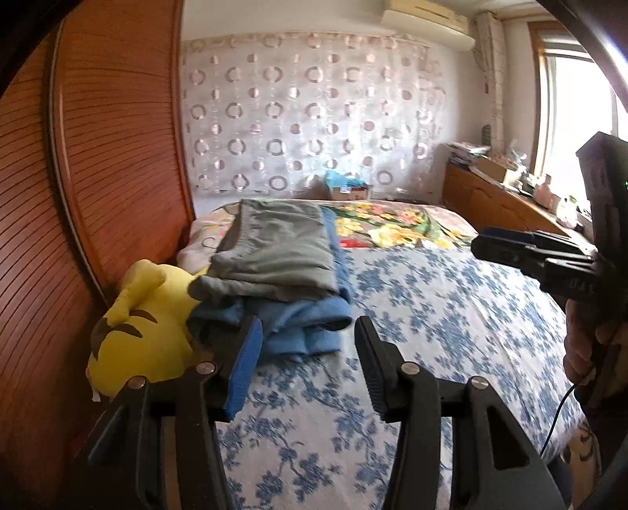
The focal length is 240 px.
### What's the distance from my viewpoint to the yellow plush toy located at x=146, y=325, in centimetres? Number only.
36.7

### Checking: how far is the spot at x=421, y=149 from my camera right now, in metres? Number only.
1.724

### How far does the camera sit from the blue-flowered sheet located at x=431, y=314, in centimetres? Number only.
32.2

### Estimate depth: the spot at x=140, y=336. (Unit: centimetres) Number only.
33.9

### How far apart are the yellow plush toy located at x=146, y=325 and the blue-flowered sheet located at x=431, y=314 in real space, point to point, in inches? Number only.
19.1

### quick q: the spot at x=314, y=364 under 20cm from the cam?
No.

